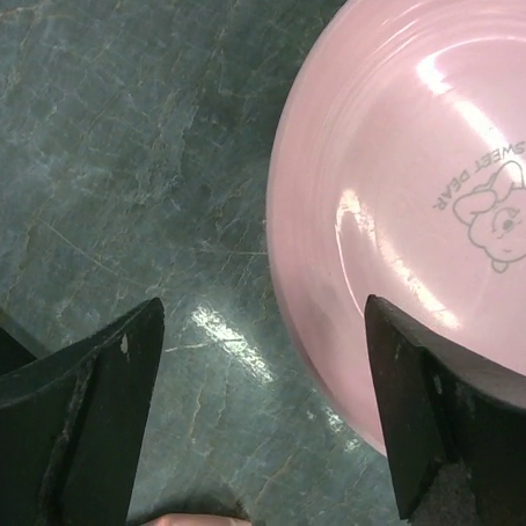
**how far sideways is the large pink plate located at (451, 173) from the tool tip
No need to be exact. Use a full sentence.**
The left-right offset of the large pink plate located at (451, 173) with respect to the end effector is 7 cm right.

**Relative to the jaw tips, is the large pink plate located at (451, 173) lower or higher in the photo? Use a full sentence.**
The large pink plate located at (451, 173) is higher in the photo.

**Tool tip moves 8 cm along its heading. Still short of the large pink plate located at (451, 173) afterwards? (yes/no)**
no

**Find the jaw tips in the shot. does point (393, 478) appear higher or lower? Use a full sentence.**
In the shot, point (393, 478) appears lower than the jaw tips.

